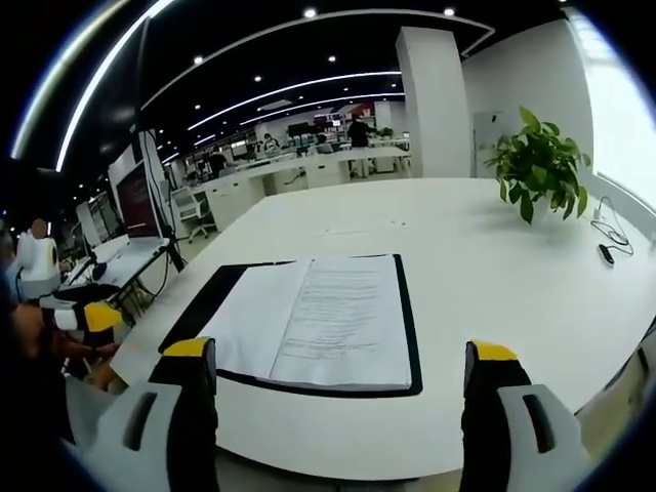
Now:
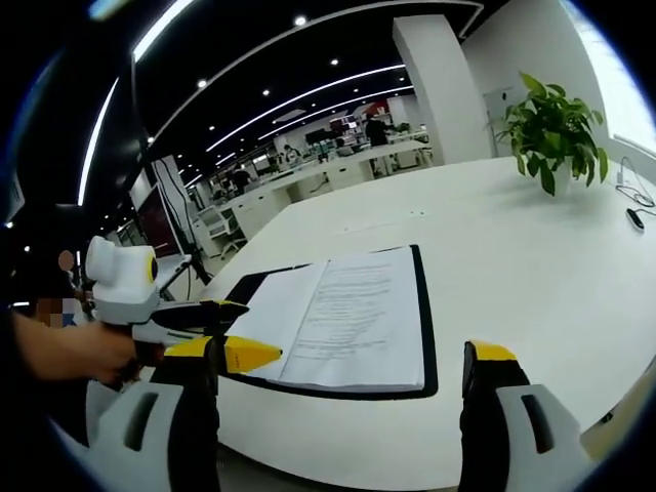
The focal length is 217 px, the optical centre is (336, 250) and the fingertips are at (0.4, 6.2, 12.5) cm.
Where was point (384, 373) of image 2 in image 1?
[374, 373]
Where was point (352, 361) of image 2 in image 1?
[341, 361]
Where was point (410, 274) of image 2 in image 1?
[394, 282]
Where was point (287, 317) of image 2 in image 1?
[271, 314]
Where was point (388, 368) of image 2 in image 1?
[378, 369]
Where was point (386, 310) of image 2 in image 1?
[373, 315]
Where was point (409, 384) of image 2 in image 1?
[398, 384]
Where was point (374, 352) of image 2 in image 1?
[363, 353]
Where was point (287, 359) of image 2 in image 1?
[276, 357]
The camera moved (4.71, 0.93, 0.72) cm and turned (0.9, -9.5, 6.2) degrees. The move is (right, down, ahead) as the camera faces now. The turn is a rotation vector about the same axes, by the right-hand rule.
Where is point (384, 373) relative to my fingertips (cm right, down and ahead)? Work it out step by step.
Same point in image 1: (374, 373)
Lens distortion: large, but it mostly cancels out here
Without the rotation = (374, 373) rotated by (-0.9, 9.5, -6.2) degrees = (427, 377)
Parallax in x = 427 - 384 = 43 px
Pixels from centre = 427 - 336 = 91 px
Depth = (focal length × move right - pixels from centre × move ahead) / parallax = (217 × 4.71 - 91 × 0.72) / 43 = (1022.07 - 65.52) / 43 = 956.55 / 43 = 22.2 cm
Right of the camera ≈ 5.6 cm
Down from the camera ≈ 14.5 cm
From the fingertips = (right, down, depth) - fingertips = (5.6, 14.5, 22.2) - (0.4, 6.2, 12.5) = (5.2, 8.3, 9.7) cm
Between the fingers? no
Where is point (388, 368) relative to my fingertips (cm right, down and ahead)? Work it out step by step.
Same point in image 1: (378, 369)
Lens distortion: large, but it mostly cancels out here
Without the rotation = (378, 369) rotated by (-0.9, 9.5, -6.2) degrees = (431, 372)
Parallax in x = 431 - 388 = 43 px
Pixels from centre = 431 - 336 = 95 px
Depth = (focal length × move right - pixels from centre × move ahead) / parallax = (217 × 4.71 - 95 × 0.72) / 43 = (1022.07 - 68.4) / 43 = 953.67 / 43 = 22.2 cm
Right of the camera ≈ 6.1 cm
Down from the camera ≈ 13.8 cm
From the fingertips = (right, down, depth) - fingertips = (6.1, 13.8, 22.2) - (0.4, 6.2, 12.5) = (5.7, 7.6, 9.7) cm
Between the fingers? no
